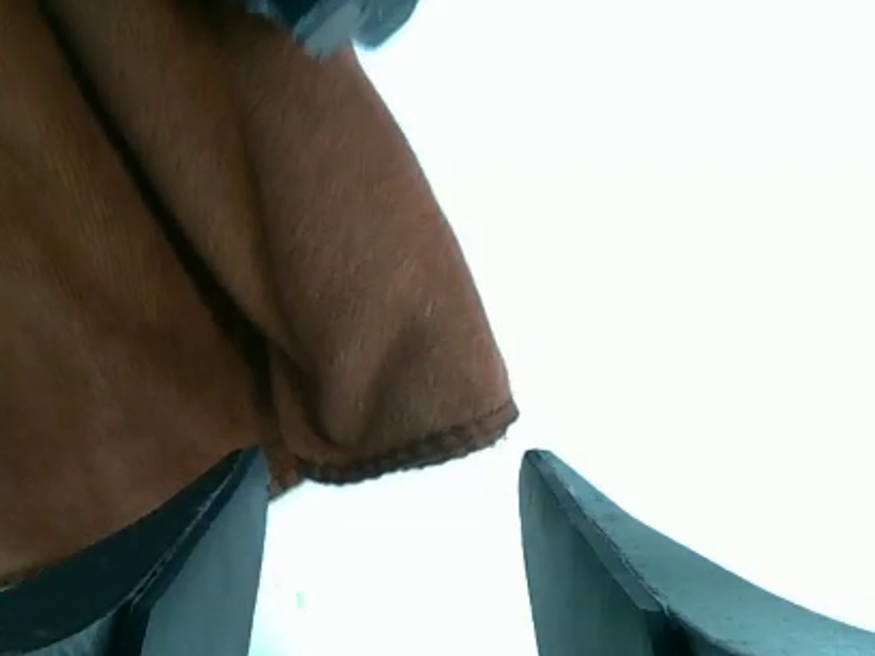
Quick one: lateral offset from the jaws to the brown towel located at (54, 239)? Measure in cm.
left by 7.0

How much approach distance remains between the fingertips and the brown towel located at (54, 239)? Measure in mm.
51

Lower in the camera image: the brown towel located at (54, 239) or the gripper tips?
the gripper tips

